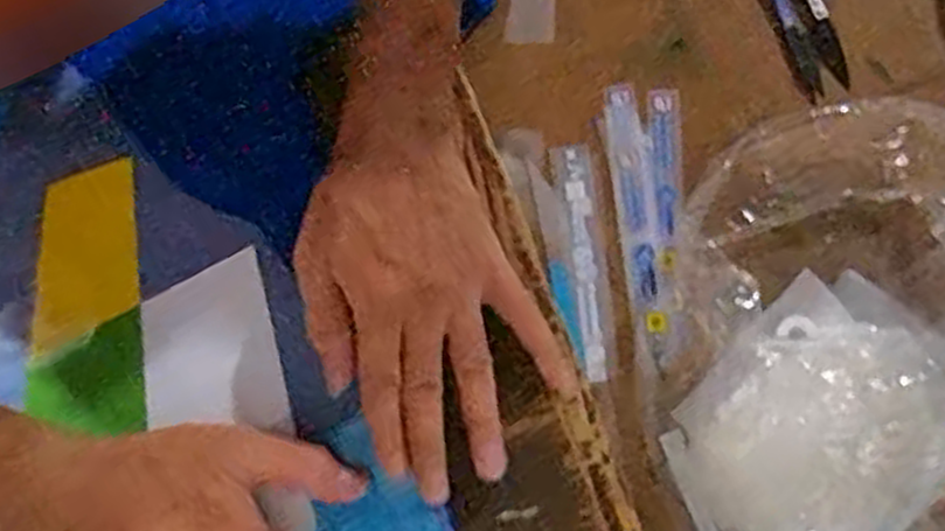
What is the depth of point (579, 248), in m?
0.521
